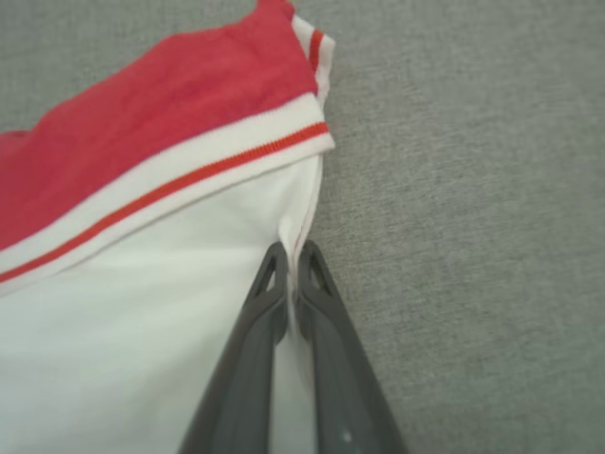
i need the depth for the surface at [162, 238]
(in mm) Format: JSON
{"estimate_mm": 103}
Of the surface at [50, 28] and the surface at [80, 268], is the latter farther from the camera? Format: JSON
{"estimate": false}
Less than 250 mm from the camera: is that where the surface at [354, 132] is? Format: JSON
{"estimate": true}
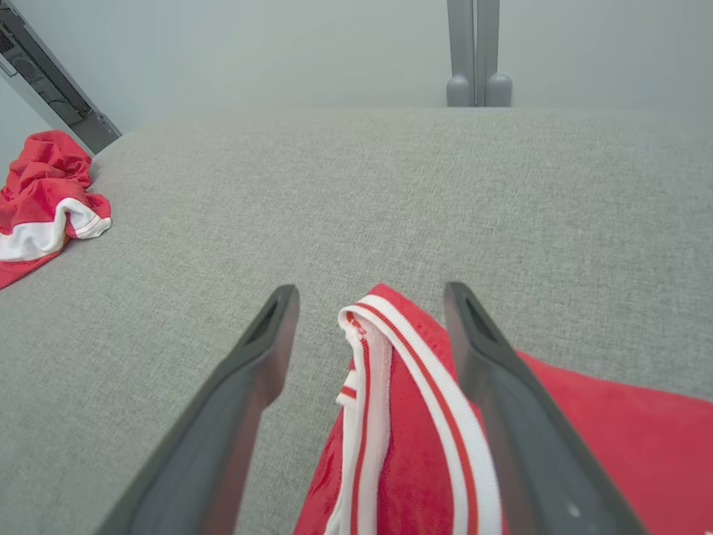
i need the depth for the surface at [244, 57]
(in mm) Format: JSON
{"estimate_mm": 725}
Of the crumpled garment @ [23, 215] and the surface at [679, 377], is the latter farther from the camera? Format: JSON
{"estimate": false}
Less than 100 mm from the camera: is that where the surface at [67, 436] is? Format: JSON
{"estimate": false}
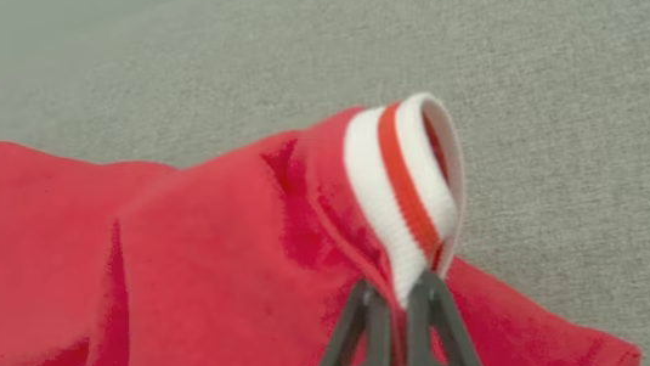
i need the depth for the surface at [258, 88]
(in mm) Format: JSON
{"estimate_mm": 310}
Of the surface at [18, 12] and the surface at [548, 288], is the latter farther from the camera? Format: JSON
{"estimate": false}
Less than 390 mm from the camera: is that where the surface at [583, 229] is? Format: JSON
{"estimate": true}
